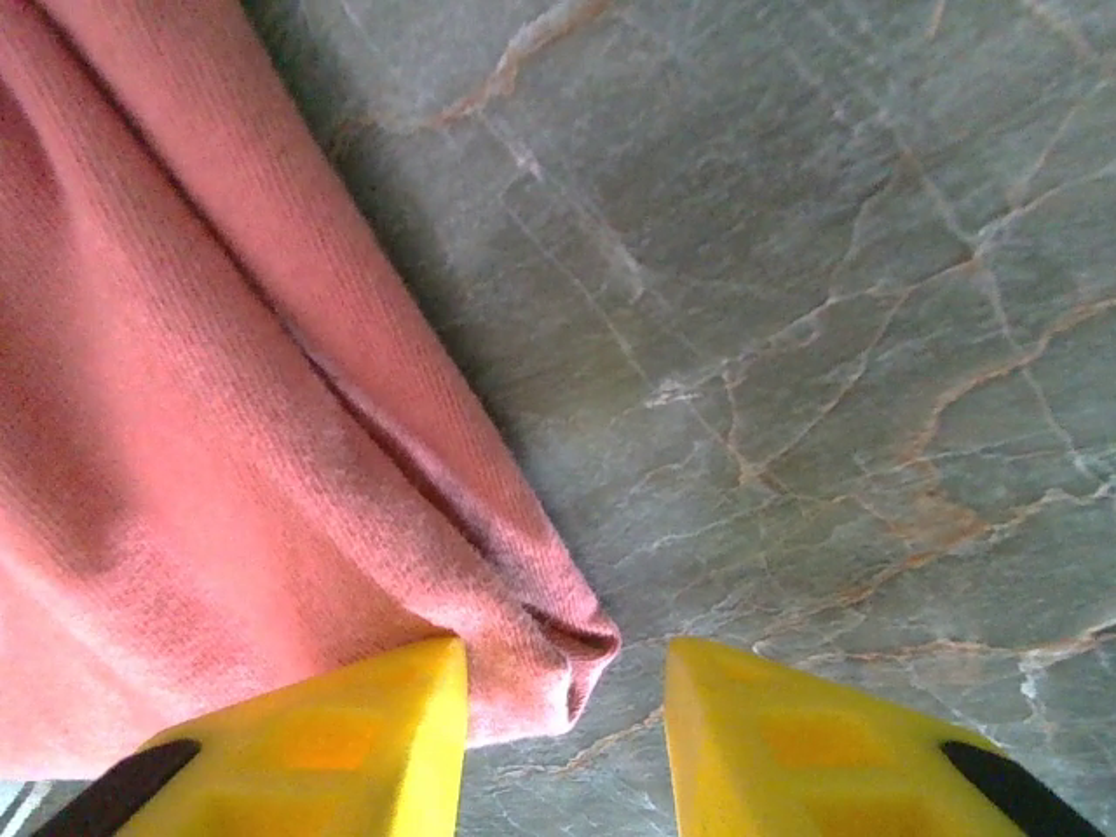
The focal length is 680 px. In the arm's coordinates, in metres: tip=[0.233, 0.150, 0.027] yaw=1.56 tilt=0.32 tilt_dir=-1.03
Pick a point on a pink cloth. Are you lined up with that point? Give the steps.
Pink cloth: pixel (262, 489)
Where the gripper would land: (580, 628)
Offset right in the picture ≈ -0.040 m
Offset up in the picture ≈ 0.024 m
Picture right, in the arm's axes = (cos(yaw), sin(yaw)) = (cos(1.56), sin(1.56)) = (0.011, 1.000)
Picture up, in the arm's axes = (-sin(yaw), cos(yaw)) = (-1.000, 0.011)
Move = offset right * picture right + offset up * picture up = -0.040 * (0.011, 1.000) + 0.024 * (-1.000, 0.011) = (-0.024, -0.040) m
Goal = tip + move = (0.233, 0.150) + (-0.024, -0.040) = (0.209, 0.110) m
Length of the move = sqrt((-0.024)^2 + (-0.040)^2) = 0.047 m
Lined up (within 0.02 m)? 0.047 >= 0.02, so no
